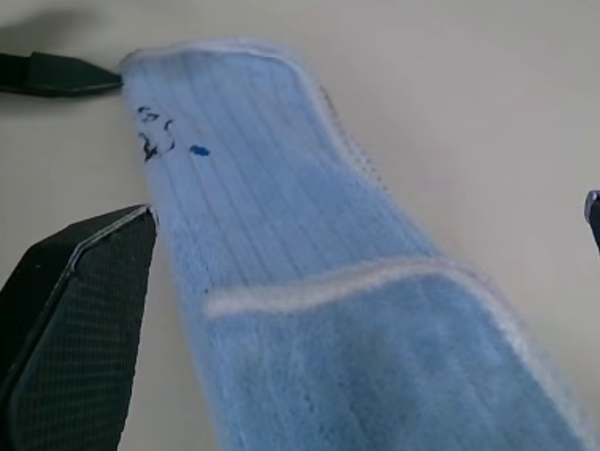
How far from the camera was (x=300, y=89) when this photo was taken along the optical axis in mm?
353

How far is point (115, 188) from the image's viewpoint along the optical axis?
0.956 ft

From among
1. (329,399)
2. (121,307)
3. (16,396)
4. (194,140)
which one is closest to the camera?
(16,396)

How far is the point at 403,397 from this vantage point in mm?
209

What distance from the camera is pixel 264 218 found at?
267mm

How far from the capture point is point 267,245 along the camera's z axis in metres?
0.256

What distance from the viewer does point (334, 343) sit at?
22.3 cm

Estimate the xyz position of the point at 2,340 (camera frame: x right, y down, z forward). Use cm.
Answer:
(-3.0, 1.1, 6.3)

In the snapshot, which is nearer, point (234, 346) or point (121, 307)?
point (121, 307)

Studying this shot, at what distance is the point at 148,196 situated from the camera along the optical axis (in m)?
0.291

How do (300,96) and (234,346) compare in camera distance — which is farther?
(300,96)

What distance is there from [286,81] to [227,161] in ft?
0.274

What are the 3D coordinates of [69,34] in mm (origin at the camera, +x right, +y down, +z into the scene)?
(-145, -120, 385)

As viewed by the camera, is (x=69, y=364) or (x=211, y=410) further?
(x=211, y=410)

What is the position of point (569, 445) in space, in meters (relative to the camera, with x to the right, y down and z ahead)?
(0.087, 0.071, 0.203)

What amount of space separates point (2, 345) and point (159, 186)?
9.00 inches

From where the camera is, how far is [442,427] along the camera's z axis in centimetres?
20.1

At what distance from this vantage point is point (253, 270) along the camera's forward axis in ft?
0.806

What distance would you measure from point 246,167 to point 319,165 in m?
0.035

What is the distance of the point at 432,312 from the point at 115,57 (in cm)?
25.0

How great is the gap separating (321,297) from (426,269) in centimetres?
4.7

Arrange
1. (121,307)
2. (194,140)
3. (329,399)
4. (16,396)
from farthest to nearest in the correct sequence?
1. (194,140)
2. (329,399)
3. (121,307)
4. (16,396)
